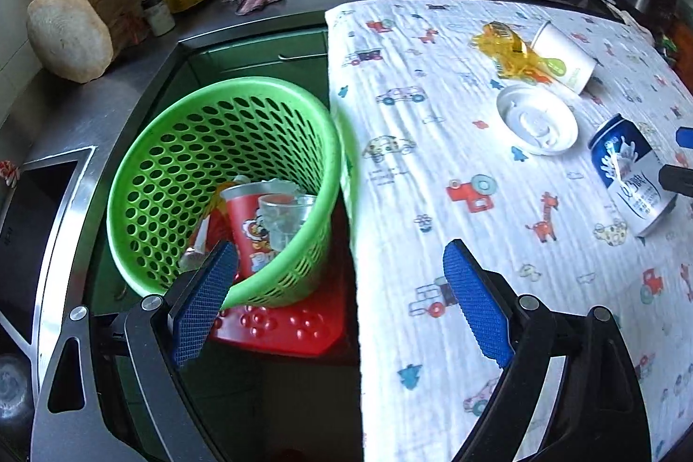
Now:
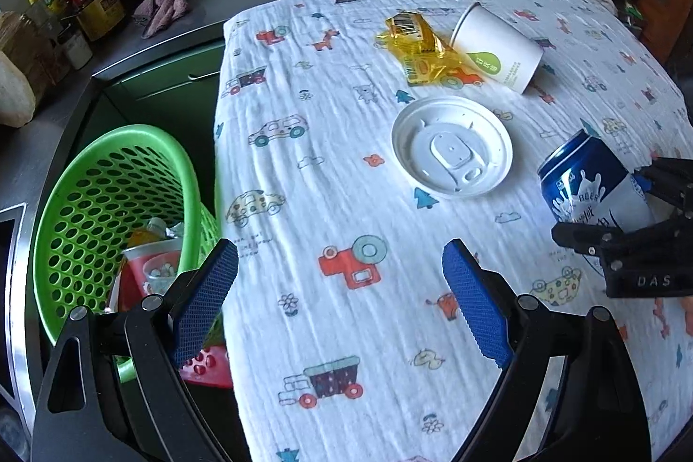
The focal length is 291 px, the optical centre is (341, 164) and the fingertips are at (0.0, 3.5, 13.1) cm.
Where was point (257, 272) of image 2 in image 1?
[394, 197]
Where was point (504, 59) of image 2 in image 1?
[569, 65]
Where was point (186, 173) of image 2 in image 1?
[325, 115]
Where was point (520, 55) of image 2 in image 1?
[581, 63]
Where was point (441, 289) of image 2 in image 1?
[535, 218]
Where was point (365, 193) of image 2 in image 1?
[477, 146]
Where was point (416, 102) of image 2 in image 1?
[509, 87]
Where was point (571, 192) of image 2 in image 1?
[615, 150]
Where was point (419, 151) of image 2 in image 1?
[512, 121]
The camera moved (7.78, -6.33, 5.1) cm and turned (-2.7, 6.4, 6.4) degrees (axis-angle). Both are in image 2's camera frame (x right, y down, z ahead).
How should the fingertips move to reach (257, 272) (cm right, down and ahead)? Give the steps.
In image 1: (394, 197)
Lens distortion: too large to triangulate
Depth by eye ≈ 18.7 cm
Right of the camera ≈ -5.9 cm
Down from the camera ≈ 7.5 cm
From the fingertips = (right, down, depth) − fingertips = (-5.9, 7.5, 18.7) − (0.0, 3.5, 13.1) = (-5.9, 4.0, 5.6) cm
Would the fingertips close on that exact spot? no
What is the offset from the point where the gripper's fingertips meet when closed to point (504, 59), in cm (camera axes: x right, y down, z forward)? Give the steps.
In image 1: (569, 65)
Lens distortion: too large to triangulate
Depth by eye ≈ 22.4 cm
Right of the camera ≈ 15.0 cm
Down from the camera ≈ -9.6 cm
From the fingertips = (right, down, depth) − fingertips = (15.0, -9.6, 22.4) − (0.0, 3.5, 13.1) = (15.0, -13.1, 9.3) cm
Would the fingertips close on that exact spot? no
